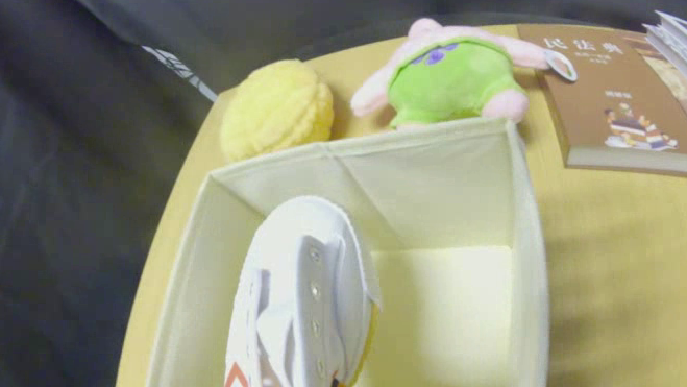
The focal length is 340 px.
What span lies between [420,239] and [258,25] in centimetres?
63.8

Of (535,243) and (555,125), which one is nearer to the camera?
(535,243)

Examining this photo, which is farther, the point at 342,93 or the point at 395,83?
the point at 342,93

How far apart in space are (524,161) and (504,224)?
0.116 meters

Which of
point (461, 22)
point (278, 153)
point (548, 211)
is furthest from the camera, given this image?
point (461, 22)

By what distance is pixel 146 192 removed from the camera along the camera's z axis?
26.19 inches

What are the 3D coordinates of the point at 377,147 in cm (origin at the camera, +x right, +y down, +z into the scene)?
(1.9, -2.9, 18.6)

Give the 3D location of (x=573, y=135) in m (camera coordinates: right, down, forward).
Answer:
(0.214, -0.075, 0.265)

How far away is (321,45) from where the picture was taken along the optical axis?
0.682 m

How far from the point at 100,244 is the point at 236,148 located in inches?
15.62

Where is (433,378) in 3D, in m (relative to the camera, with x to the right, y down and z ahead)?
(0.078, 0.170, 0.237)

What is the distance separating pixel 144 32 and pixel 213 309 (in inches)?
31.13

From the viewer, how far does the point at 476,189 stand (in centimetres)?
20.2

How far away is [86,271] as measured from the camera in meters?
0.499

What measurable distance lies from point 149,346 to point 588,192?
0.595 metres

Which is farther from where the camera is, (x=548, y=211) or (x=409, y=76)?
(x=409, y=76)

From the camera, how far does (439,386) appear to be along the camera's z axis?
230 mm

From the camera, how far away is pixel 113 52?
60.6cm

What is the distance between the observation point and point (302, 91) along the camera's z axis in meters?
0.400

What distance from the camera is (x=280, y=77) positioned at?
42.2cm

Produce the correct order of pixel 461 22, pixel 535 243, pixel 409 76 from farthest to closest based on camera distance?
pixel 461 22 > pixel 409 76 > pixel 535 243

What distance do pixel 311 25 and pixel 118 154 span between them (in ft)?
1.660

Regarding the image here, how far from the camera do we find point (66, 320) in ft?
1.408
